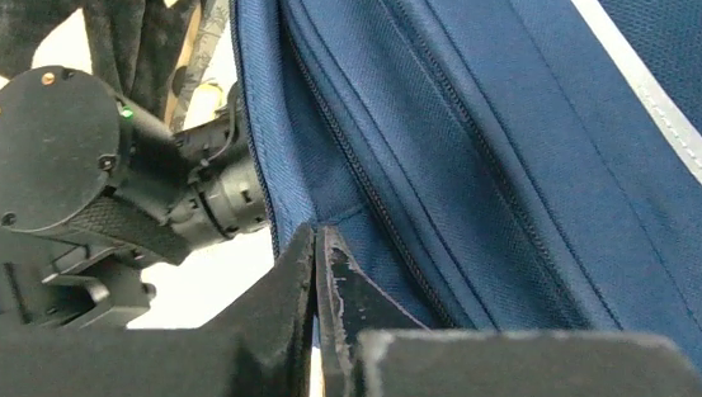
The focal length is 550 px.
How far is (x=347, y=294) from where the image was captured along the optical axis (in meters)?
0.094

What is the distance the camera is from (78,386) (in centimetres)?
3.2

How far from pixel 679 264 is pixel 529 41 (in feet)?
0.296

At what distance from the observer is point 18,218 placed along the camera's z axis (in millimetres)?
175

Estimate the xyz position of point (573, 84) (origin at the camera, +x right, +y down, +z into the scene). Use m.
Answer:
(0.077, -0.040, 0.192)

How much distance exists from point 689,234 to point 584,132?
0.048m

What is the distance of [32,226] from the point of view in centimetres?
17.4

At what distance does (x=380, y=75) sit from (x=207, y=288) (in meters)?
0.333

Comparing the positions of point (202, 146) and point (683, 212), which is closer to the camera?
point (683, 212)

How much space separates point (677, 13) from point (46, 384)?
0.757 ft

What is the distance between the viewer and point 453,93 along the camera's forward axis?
0.640 ft

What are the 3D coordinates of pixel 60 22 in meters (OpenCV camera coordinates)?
(-0.202, -0.122, 0.362)

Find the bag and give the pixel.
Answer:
(565, 48)

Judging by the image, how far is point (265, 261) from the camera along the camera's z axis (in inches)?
17.64

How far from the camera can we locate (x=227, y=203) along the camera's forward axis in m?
0.236

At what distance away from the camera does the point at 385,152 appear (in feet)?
0.633

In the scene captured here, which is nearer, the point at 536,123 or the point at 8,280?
the point at 536,123

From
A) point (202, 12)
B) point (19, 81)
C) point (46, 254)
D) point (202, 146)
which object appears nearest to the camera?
point (19, 81)
